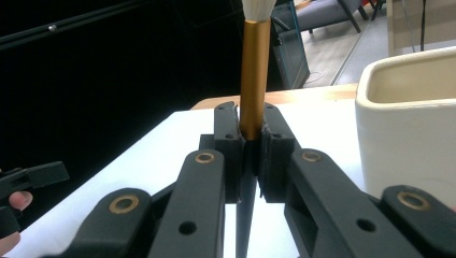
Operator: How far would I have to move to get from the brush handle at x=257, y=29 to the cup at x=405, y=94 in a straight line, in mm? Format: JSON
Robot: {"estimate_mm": 172}
